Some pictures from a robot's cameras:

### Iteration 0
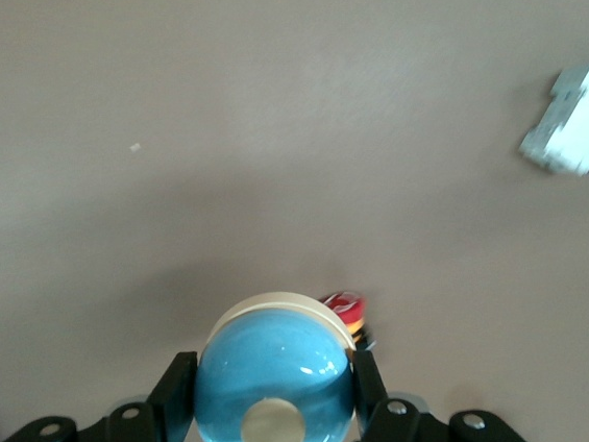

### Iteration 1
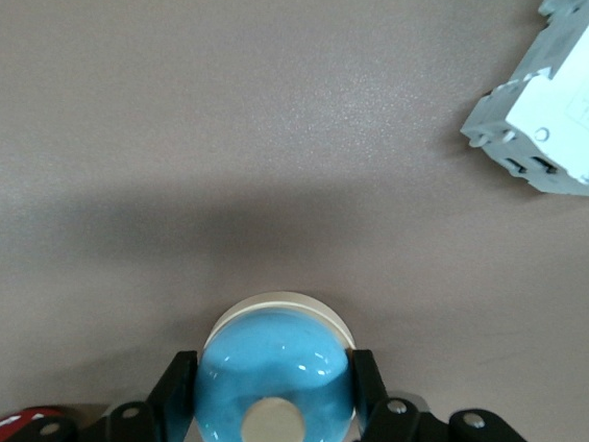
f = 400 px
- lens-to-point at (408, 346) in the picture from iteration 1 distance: 16 centimetres
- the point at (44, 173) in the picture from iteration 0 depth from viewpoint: 33 centimetres
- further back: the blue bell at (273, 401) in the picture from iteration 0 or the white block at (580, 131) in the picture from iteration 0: the white block
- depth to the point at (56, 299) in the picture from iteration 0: 34 centimetres
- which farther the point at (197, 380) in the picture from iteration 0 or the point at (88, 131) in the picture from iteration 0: the point at (88, 131) in the picture from iteration 0
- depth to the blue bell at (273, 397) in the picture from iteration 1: 12 centimetres
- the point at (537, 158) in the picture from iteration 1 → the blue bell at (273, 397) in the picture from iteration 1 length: 11 centimetres
